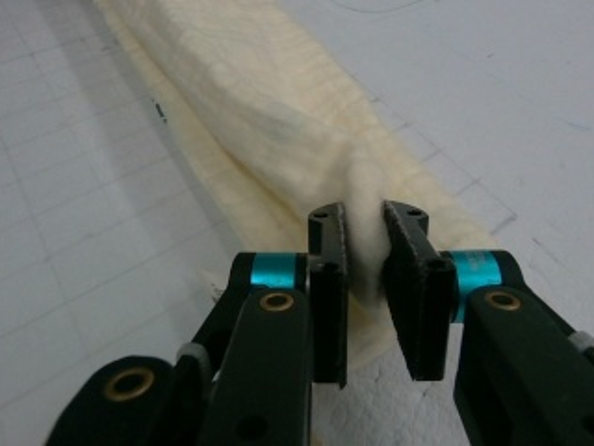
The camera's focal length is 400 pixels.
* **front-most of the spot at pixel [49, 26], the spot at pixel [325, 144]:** the spot at pixel [325, 144]
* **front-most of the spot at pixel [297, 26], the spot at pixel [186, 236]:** the spot at pixel [186, 236]
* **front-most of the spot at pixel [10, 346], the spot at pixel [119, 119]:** the spot at pixel [10, 346]
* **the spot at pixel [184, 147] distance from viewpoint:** 158 mm
